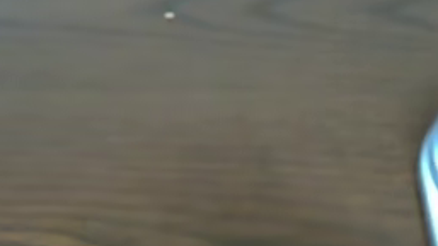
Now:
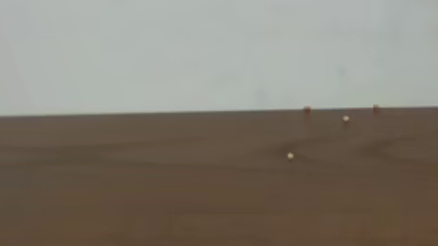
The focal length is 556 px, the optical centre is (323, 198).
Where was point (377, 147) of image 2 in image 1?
[267, 5]
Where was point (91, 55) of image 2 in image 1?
out of view
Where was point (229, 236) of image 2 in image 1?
[95, 118]
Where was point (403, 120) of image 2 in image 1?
out of view
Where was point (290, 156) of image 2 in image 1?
[170, 15]
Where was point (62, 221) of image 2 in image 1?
out of view
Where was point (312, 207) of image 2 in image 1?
[187, 82]
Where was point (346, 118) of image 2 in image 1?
out of view
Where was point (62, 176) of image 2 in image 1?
out of view
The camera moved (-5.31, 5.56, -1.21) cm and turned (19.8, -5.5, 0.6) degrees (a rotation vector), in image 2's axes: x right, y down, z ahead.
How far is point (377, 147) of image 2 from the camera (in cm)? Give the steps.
Match in image 1: (267, 5)
Lens distortion: small
With the camera's turn undone = (267, 5) rotated by (-19.8, 5.5, -0.6) degrees = (322, 205)
Parallax in y = 205 − 147 = 58 px
Pixels from centre = 205 − 198 = 7 px
Depth = (focal length × move down − pixels from centre × move ahead) / parallax = (556 × 5.56 − 7 × (-1.21)) / 58 = (3091.36 − (-8.47)) / 58 = 3099.83 / 58 = 53.4 cm
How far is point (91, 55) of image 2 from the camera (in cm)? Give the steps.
Match in image 1: out of view, so can't triangulate
Depth ≈ 58.0 cm
